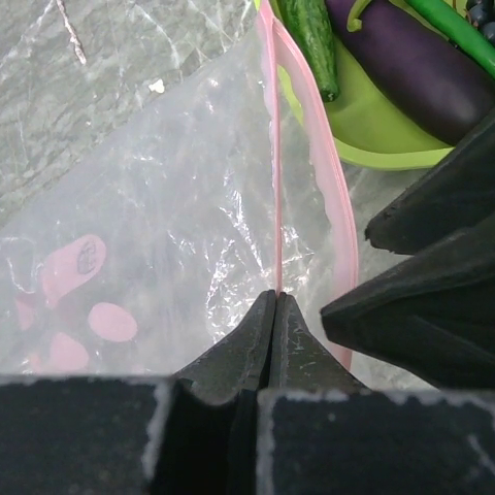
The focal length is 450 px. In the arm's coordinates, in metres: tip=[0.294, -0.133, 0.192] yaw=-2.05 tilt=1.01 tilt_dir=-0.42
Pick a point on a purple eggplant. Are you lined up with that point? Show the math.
Purple eggplant: at (431, 79)
Where the gripper would land if lowered straight down: (310, 303)
Error right in the picture ≈ 0.077 m
Error up in the picture ≈ 0.137 m
Picture right, in the arm's axes = (cos(yaw), sin(yaw)) = (cos(-2.05), sin(-2.05)) = (-0.461, -0.887)
Picture up, in the arm's axes = (-sin(yaw), cos(yaw)) = (0.887, -0.461)
Move = error right * picture right + error up * picture up = 0.077 * (-0.461, -0.887) + 0.137 * (0.887, -0.461) = (0.086, -0.131) m
Goal = tip + move = (0.294, -0.133) + (0.086, -0.131) = (0.380, -0.264) m
Length of the move = sqrt(0.086^2 + (-0.131)^2) = 0.157 m
Lined up (within 0.02 m)? 0.157 >= 0.02, so no
